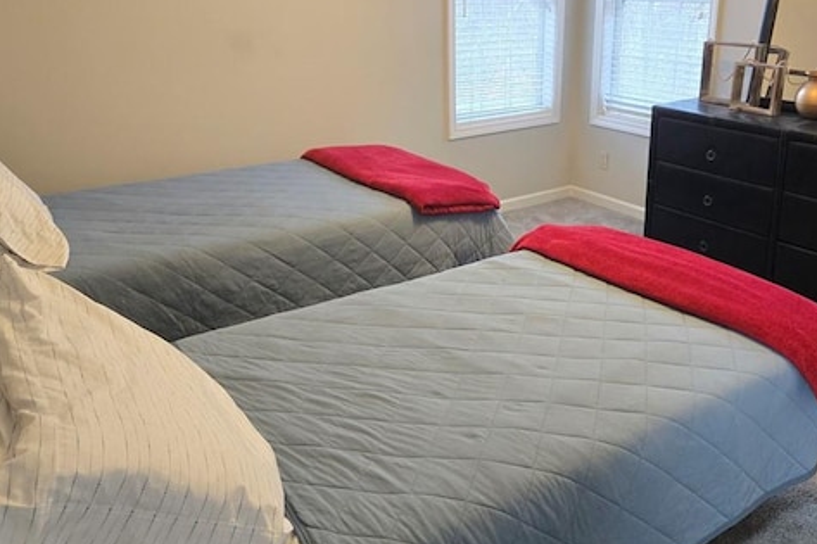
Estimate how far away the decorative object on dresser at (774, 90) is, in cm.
356.6
